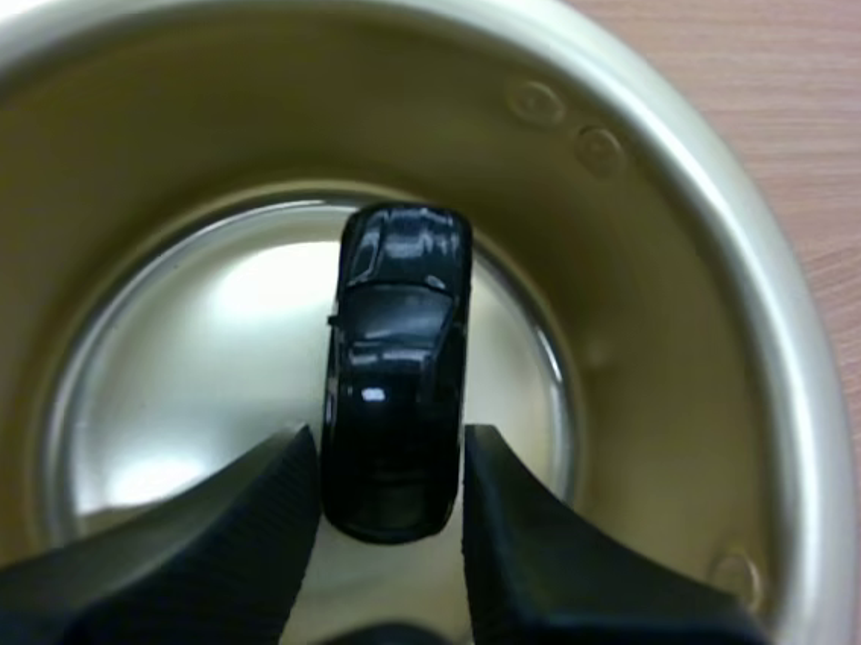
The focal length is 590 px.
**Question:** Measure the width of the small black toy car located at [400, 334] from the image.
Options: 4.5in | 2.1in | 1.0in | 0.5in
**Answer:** 1.0in

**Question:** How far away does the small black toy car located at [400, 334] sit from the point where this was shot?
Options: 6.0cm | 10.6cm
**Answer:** 10.6cm

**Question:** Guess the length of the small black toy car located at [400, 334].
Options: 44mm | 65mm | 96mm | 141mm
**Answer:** 65mm

